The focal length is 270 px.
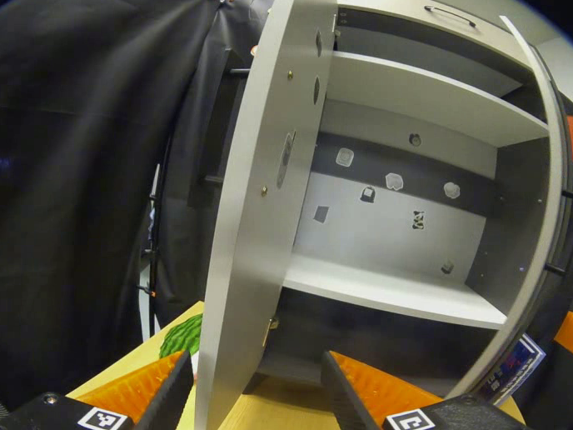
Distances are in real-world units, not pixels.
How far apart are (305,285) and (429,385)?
1.257ft

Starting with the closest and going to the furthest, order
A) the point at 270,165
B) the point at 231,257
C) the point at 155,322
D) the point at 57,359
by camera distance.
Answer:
the point at 231,257, the point at 270,165, the point at 57,359, the point at 155,322

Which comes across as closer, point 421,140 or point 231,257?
point 231,257

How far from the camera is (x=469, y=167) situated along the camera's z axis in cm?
61.1

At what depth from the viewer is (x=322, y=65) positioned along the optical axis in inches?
12.60

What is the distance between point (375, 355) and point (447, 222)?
42.9 cm

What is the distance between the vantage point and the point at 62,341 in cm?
41.1

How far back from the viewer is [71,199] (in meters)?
0.422

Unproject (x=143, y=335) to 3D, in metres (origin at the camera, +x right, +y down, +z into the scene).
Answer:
(-0.495, 0.472, 0.744)

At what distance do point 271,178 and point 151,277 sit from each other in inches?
25.73

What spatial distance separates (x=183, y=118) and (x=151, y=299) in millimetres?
609

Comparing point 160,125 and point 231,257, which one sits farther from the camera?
point 160,125

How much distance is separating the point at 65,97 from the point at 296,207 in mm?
518

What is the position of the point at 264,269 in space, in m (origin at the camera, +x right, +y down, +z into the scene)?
(-0.021, 0.060, 0.251)

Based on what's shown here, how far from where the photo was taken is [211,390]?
16.7cm

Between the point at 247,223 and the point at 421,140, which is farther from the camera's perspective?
the point at 421,140

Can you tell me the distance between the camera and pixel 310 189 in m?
0.699

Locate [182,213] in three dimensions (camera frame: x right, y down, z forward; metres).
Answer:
(-0.273, -0.008, 0.668)

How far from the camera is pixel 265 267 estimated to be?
0.812 ft

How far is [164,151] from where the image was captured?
63.2cm

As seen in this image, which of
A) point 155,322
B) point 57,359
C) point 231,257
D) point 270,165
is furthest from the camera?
point 155,322

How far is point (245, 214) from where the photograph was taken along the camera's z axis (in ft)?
0.520

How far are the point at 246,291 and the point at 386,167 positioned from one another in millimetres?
585
